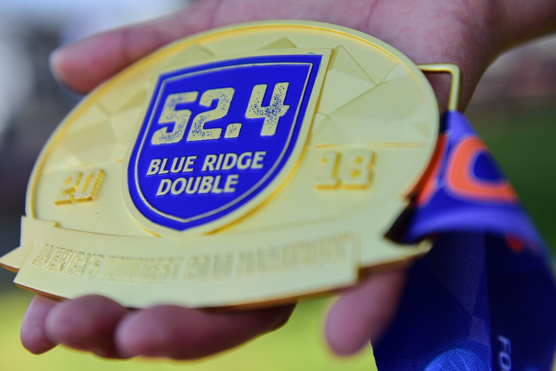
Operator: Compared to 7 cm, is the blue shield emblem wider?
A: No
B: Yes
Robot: A: No
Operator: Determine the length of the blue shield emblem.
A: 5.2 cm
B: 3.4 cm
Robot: A: 5.2 cm
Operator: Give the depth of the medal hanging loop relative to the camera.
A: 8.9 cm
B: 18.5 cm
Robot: B: 18.5 cm
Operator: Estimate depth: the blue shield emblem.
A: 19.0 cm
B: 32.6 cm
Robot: A: 19.0 cm
